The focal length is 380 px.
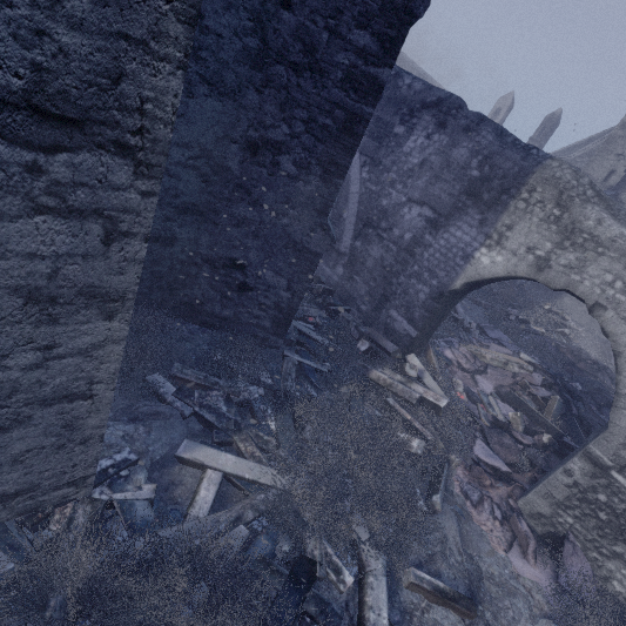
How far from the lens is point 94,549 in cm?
279

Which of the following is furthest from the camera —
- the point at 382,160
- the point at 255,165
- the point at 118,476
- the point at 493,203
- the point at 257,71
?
the point at 382,160

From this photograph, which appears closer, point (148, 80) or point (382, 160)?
point (148, 80)

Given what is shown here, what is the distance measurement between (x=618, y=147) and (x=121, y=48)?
89.4ft

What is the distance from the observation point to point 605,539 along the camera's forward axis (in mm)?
4809

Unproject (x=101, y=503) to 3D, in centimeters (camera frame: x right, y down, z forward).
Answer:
(-180, 163, 323)

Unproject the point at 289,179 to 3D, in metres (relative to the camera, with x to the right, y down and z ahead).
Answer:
(-0.30, -1.74, 4.90)

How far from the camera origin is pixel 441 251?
6.48 meters

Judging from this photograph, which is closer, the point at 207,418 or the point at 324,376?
the point at 207,418

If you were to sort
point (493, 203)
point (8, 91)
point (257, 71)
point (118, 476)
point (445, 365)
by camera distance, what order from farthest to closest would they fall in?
point (445, 365), point (493, 203), point (257, 71), point (118, 476), point (8, 91)

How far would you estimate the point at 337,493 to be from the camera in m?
4.06

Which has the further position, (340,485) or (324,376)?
(324,376)

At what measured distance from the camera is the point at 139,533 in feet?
9.87

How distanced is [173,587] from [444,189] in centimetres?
643

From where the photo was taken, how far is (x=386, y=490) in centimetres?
450

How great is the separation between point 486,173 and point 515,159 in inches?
16.7

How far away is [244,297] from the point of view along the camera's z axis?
227 inches

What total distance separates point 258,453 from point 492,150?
561 centimetres

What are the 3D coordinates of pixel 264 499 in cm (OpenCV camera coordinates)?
(-48, 187, 378)

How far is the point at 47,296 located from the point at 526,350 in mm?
11581

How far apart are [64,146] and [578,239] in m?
5.82

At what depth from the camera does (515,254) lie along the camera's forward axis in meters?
5.64

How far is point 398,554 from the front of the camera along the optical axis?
12.5ft
